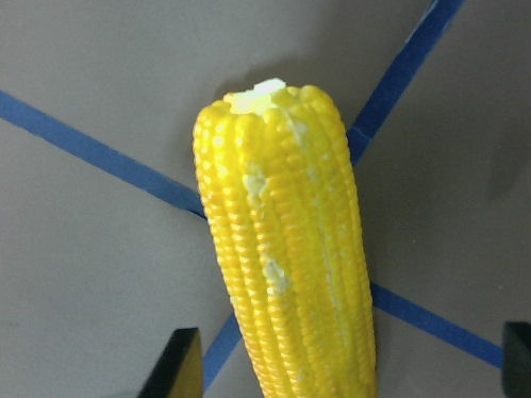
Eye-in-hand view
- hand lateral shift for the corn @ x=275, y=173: left by 23 mm
